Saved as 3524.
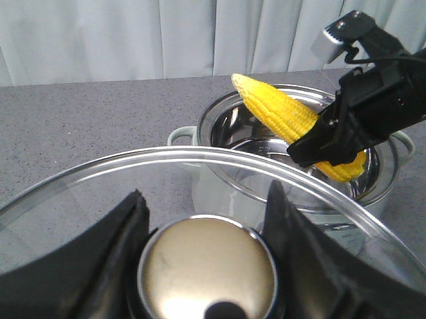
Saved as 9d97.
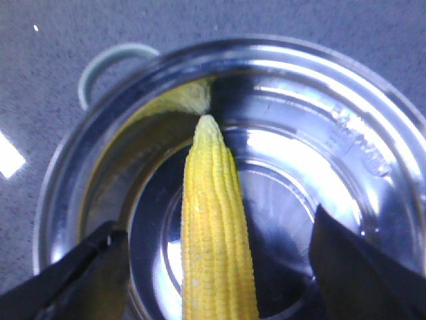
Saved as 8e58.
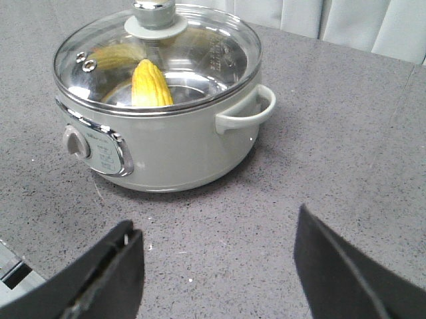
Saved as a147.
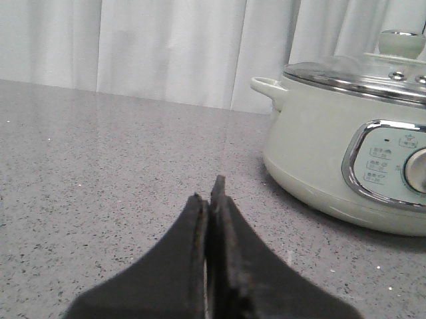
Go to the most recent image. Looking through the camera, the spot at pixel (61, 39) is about 72.1 centimeters away.
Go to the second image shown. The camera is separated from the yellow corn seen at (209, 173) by 23.3 centimeters.
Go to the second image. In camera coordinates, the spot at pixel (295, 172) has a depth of 27.2 centimeters.
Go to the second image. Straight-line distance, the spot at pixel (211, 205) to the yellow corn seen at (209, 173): 2.3 centimeters.
